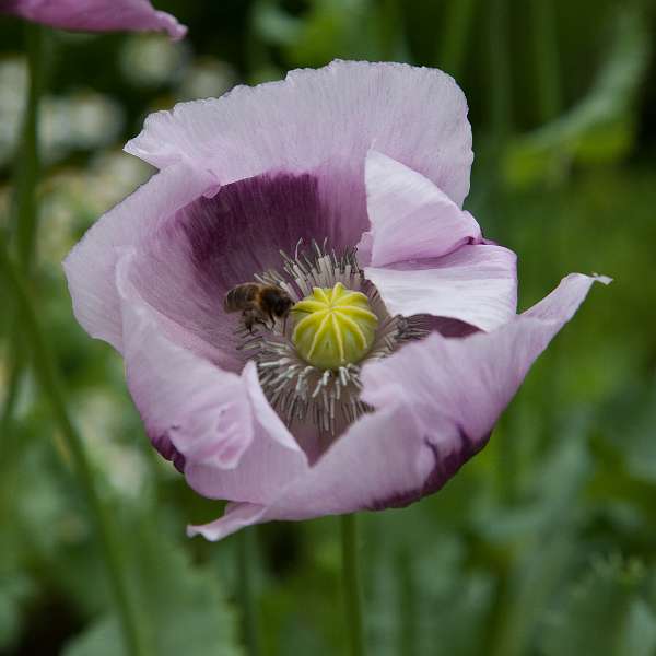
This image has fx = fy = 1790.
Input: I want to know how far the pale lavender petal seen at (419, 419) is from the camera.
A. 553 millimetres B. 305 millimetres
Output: B
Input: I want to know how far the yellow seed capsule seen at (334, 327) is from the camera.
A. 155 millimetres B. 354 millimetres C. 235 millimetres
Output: B
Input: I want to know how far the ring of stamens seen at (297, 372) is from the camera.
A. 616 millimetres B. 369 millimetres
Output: B
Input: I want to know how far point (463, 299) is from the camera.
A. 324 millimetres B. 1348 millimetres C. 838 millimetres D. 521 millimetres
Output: A
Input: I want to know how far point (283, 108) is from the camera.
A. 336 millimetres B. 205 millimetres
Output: A
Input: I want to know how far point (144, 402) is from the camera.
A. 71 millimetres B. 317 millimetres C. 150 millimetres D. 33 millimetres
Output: B
